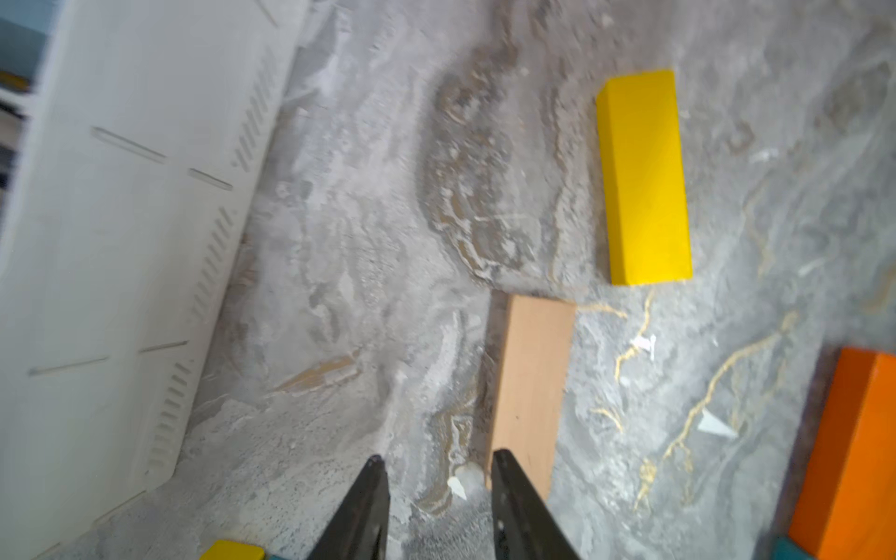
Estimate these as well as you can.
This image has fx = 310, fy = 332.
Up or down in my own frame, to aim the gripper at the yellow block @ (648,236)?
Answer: Up.
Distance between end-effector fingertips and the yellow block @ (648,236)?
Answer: Approx. 12.9 cm.
